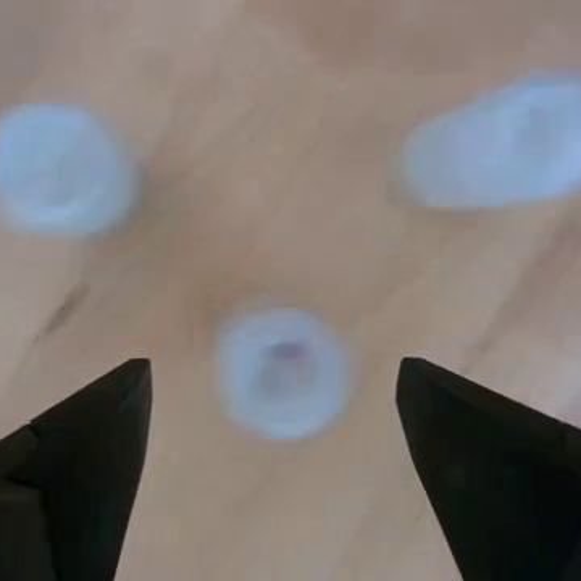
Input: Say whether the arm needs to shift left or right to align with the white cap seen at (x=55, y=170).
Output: left
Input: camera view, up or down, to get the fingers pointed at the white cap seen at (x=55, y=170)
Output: up
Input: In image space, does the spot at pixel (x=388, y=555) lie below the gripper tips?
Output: yes
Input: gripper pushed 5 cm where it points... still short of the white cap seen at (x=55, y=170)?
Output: no
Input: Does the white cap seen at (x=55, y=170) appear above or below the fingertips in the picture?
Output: above
